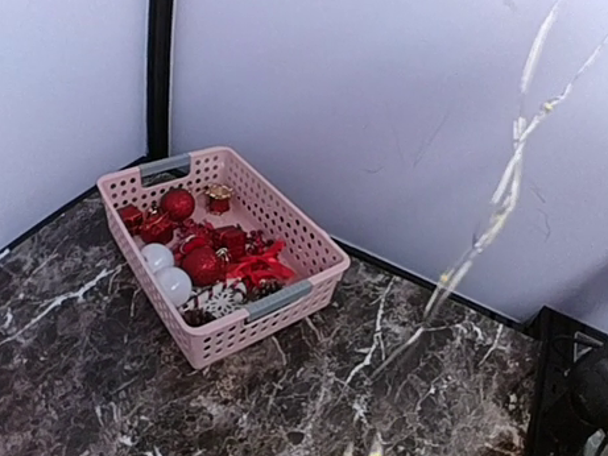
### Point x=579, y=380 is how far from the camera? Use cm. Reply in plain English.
The camera sees point x=579, y=380 at a depth of 37.7 centimetres.

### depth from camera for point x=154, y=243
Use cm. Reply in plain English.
The camera sees point x=154, y=243 at a depth of 57.8 centimetres.

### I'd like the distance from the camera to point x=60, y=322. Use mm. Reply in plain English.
In this image, the depth of point x=60, y=322 is roughly 474 millimetres.

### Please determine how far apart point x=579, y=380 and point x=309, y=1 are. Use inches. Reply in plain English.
Measured point to point, point x=579, y=380 and point x=309, y=1 are 22.2 inches apart.

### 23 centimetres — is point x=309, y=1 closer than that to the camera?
No.

